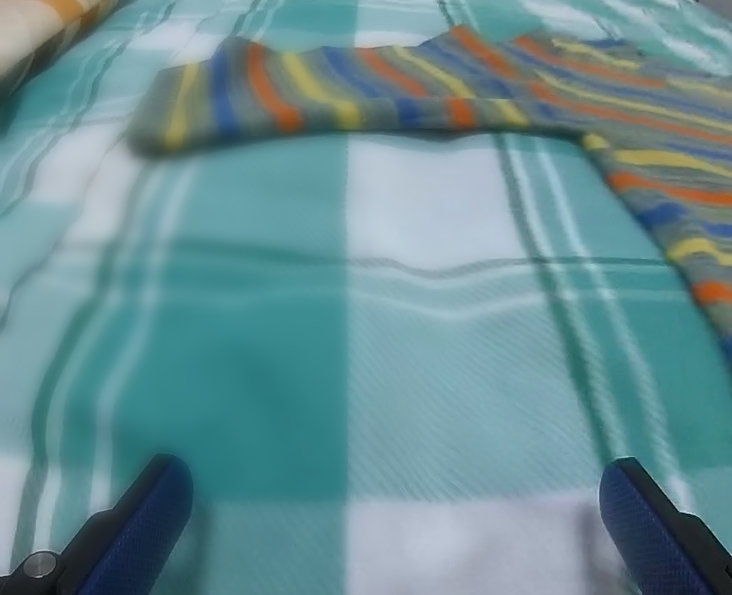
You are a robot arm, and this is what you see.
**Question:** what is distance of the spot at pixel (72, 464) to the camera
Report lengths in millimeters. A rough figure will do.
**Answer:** roughly 119 mm

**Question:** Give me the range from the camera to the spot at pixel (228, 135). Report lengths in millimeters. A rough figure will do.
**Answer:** roughly 215 mm

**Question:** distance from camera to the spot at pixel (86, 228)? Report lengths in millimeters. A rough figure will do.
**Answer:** roughly 184 mm

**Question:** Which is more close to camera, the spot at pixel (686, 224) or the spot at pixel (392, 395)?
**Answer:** the spot at pixel (392, 395)

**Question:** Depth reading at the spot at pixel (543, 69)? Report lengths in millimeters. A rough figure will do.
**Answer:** roughly 303 mm

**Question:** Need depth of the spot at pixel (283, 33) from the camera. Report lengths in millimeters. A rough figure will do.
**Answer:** roughly 322 mm

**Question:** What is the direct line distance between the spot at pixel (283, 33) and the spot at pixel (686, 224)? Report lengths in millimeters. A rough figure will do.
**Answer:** roughly 291 mm

